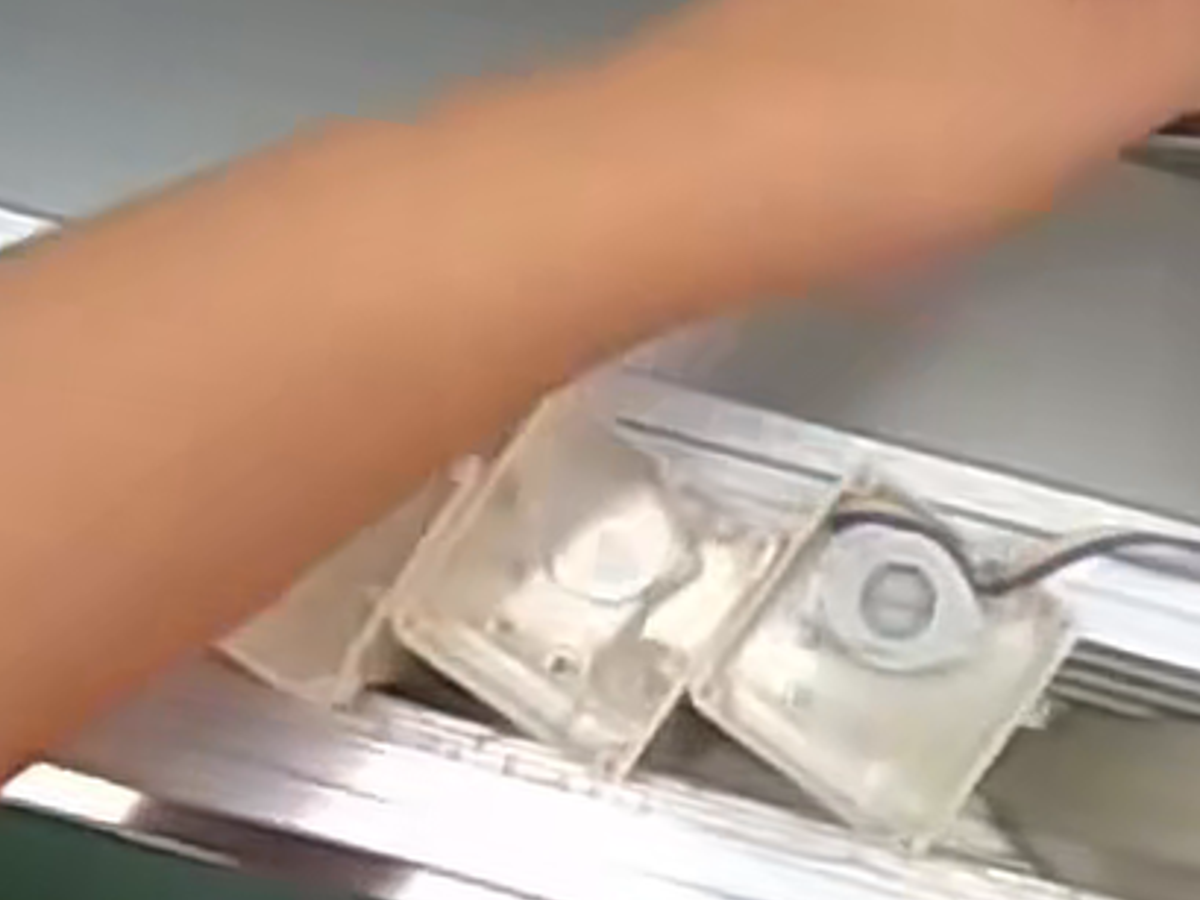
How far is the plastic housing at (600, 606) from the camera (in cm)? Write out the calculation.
Opposite edges: (667, 462), (486, 712)
Actual size ~ 5.5 cm
Size in the image = sqrt((667 - 486)**2 + (712 - 462)**2) = 309 px
Focal length ~ 2230 px
Depth = focal length * actual size / size in the image = 2230 * 5.5 / 309 = 39.7 cm
